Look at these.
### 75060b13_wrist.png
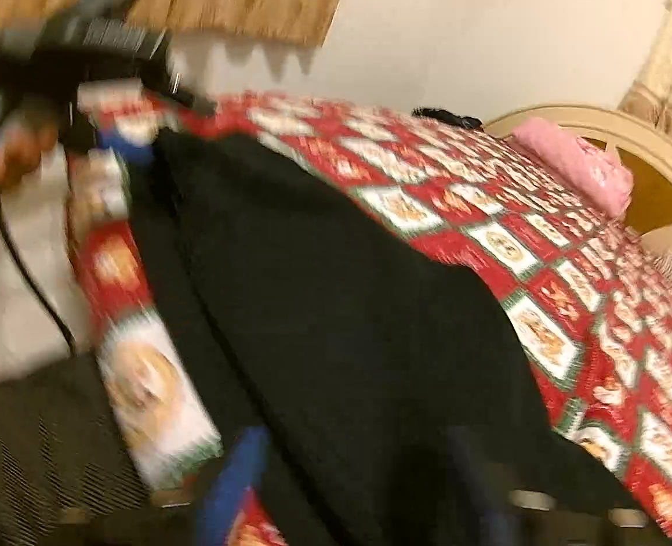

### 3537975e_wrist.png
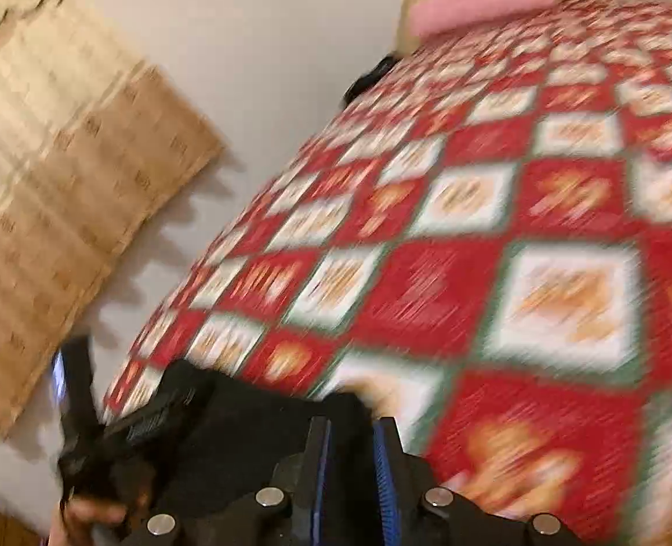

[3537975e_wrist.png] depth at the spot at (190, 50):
137.6 cm
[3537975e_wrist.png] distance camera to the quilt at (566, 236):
18.2 cm
